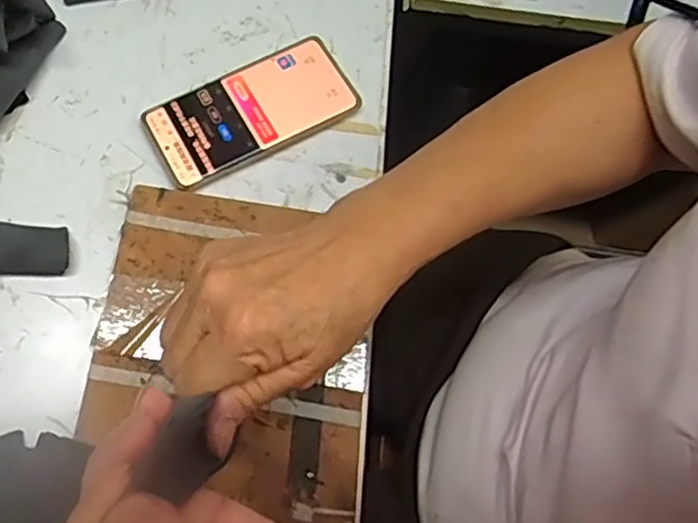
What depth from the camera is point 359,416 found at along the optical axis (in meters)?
0.444

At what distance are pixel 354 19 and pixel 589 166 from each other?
27.9 centimetres

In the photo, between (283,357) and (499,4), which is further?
(499,4)

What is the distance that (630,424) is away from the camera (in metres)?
0.305

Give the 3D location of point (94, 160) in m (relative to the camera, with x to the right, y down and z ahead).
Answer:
(-0.195, -0.076, 0.468)

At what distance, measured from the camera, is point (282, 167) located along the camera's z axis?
49.6cm

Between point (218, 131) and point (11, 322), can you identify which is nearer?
point (11, 322)

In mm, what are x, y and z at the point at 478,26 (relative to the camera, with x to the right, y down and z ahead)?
(112, -211, 593)

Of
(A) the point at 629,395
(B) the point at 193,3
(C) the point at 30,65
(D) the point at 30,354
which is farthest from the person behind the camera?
(B) the point at 193,3

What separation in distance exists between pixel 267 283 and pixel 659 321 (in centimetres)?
16.7

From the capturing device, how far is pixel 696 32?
32.9 cm

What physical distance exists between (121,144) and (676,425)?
0.379 meters

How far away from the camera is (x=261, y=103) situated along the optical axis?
49.7 centimetres

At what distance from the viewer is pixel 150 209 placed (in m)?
0.454

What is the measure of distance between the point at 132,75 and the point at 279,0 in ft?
0.484

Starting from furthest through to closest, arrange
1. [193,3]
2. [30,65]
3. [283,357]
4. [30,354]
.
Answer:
[193,3]
[30,65]
[30,354]
[283,357]

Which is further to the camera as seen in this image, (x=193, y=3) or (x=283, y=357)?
(x=193, y=3)

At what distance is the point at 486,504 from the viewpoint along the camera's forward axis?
0.409m

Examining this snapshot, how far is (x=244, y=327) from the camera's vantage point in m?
0.261

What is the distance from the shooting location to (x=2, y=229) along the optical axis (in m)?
0.418

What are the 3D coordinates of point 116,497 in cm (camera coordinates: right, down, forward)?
(-6.8, 6.7, 19.0)

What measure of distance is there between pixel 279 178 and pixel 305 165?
24 millimetres

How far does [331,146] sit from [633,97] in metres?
0.222
